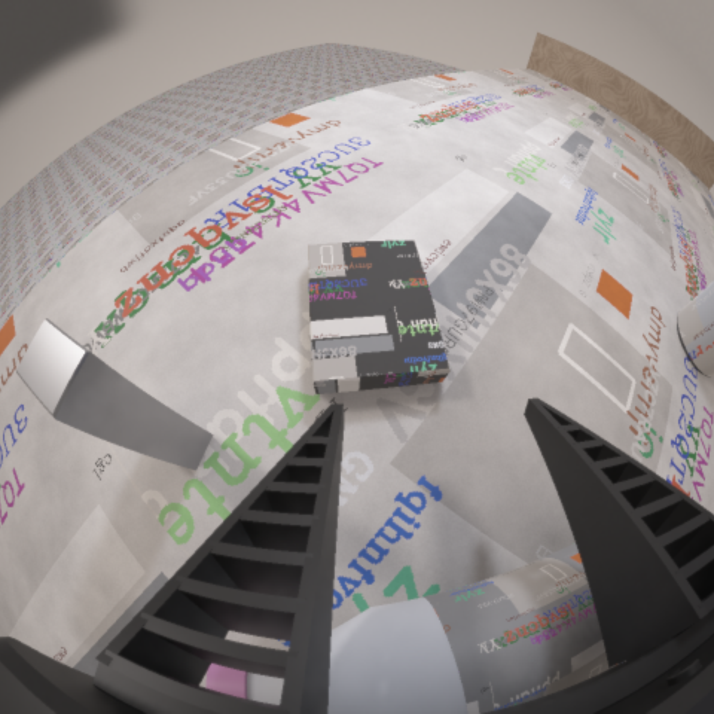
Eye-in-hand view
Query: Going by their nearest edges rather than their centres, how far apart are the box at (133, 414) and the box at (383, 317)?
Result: 5.1 cm.
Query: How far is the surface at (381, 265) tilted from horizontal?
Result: 0 deg.
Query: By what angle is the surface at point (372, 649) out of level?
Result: 60 deg.
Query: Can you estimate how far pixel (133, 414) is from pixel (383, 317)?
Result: 10.8 cm.
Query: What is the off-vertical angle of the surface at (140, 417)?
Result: 0 deg.
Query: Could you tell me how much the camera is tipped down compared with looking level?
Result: 64 deg.
